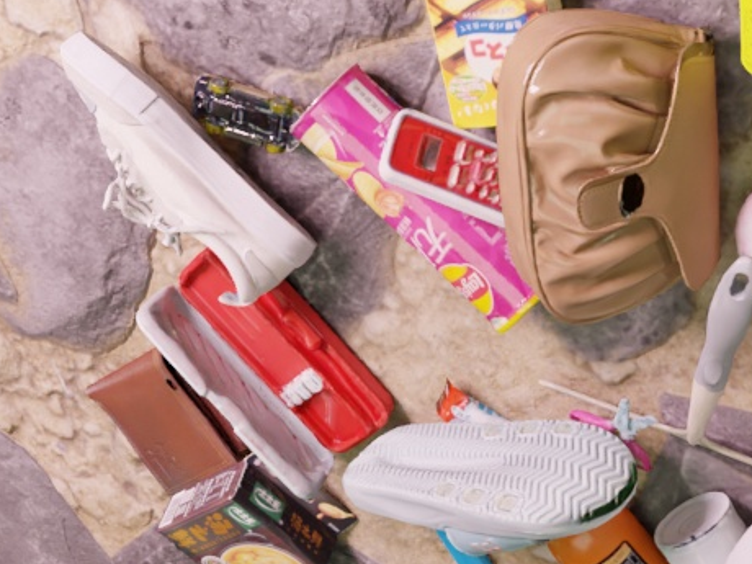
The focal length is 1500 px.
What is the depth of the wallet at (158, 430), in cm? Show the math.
Edges: (122, 365), (212, 476)
Actual span across the view ≈ 12.3 cm
Span in pixels = √((212 − 122)² + (476 − 365)²) = 143 px
Distance from the camera = focal length × actual span ÷ span in pixels = 1500 × 12.3 ÷ 143 = 129.0 cm
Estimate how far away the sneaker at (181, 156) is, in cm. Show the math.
Edges: (58, 46), (290, 275)
Actual span across the view ≈ 24.5 cm
Span in pixels = √((290 − 58)² + (275 − 46)²) = 326 px
Distance from the camera = focal length × actual span ÷ span in pixels = 1500 × 24.5 ÷ 326 = 112.7 cm
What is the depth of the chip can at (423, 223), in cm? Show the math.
Edges: (316, 97), (536, 305)
Actual span across the view ≈ 21.6 cm
Span in pixels = √((536 − 316)² + (305 − 97)²) = 303 px
Distance from the camera = focal length × actual span ÷ span in pixels = 1500 × 21.6 ÷ 303 = 106.9 cm
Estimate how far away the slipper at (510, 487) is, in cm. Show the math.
Edges: (341, 480), (639, 480)
Actual span across the view ≈ 22.0 cm
Span in pixels = 639 − 341 = 298 px
Distance from the camera = focal length × actual span ÷ span in pixels = 1500 × 22.0 ÷ 298 = 110.7 cm
